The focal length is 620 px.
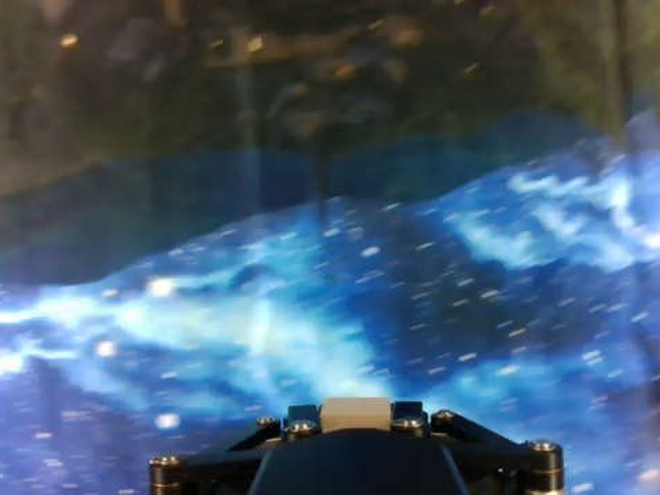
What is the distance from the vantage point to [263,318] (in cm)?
34.3

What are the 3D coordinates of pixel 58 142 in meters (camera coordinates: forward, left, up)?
(0.353, 0.150, 0.058)

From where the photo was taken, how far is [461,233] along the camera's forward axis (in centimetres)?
33.5

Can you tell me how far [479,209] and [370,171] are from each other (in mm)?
63

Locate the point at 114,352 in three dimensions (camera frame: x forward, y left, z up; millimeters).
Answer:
(350, 119, -58)

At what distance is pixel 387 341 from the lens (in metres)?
0.34

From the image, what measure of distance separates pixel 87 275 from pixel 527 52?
0.27 metres

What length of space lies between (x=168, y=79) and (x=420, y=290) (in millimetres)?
181

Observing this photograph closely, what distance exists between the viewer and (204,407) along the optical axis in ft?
1.13

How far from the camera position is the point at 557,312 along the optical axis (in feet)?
1.08

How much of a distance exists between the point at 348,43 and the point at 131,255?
0.547 ft

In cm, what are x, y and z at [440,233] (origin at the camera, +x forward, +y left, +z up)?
(33.6, -6.0, 0.8)

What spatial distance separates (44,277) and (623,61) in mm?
337

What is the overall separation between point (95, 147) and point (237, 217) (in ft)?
0.29

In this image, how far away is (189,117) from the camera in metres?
0.35

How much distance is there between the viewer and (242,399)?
34.4 cm

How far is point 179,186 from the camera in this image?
1.141 ft

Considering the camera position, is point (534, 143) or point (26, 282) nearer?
point (534, 143)

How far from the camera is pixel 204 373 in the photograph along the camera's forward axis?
346mm

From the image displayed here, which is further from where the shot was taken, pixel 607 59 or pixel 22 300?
pixel 22 300

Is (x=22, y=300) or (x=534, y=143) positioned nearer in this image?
(x=534, y=143)
